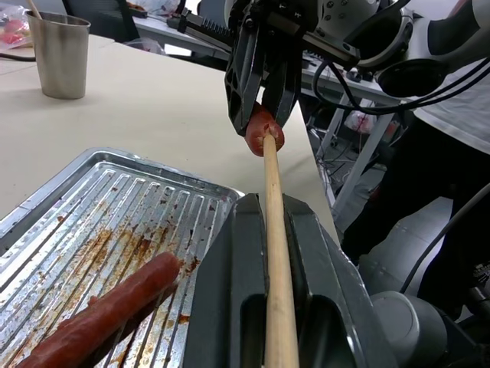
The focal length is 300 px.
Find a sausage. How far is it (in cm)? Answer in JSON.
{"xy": [80, 333], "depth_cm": 12.7}
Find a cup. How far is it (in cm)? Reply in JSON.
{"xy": [60, 36], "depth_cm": 33.5}
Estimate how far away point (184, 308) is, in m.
0.168
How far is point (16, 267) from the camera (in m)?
0.160
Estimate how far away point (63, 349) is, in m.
0.121
